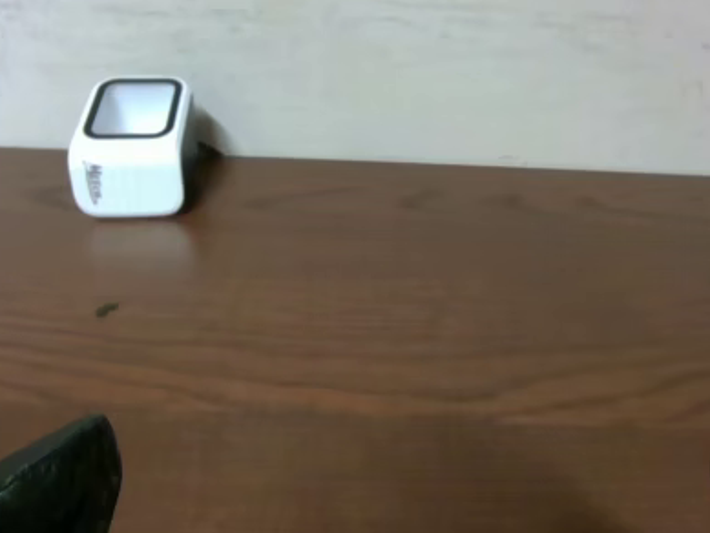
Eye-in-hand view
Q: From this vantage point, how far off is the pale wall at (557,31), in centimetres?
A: About 52.3 cm
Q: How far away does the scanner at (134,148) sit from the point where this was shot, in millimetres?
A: About 478 mm
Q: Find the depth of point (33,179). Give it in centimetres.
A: About 57.5 cm
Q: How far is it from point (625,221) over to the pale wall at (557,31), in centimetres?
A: About 18.5 cm
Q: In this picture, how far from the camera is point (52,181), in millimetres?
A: About 571 mm
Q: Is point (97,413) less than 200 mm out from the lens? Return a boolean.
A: False
